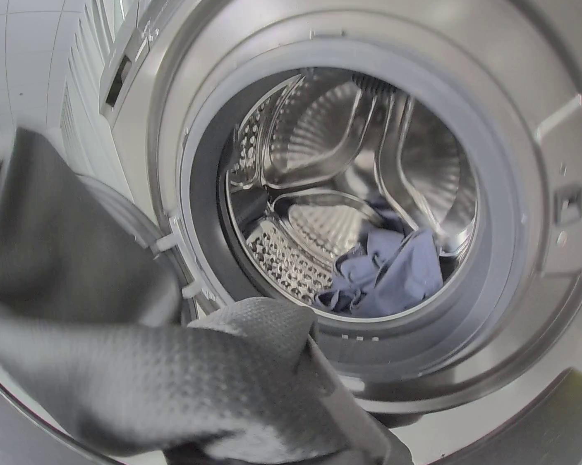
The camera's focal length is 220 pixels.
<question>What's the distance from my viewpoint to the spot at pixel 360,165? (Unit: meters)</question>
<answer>The camera is 0.393 m from the spot at pixel 360,165.</answer>
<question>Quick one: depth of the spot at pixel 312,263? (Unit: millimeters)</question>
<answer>Estimated at 548 mm.</answer>
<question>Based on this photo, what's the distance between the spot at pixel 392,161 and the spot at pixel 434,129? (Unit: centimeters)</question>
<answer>My estimate is 9.9 cm.</answer>
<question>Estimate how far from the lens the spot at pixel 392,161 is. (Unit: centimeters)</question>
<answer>35.9 cm from the camera.</answer>
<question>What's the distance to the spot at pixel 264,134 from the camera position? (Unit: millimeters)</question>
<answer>The depth is 464 mm.</answer>
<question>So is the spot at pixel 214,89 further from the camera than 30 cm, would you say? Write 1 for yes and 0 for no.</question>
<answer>0</answer>
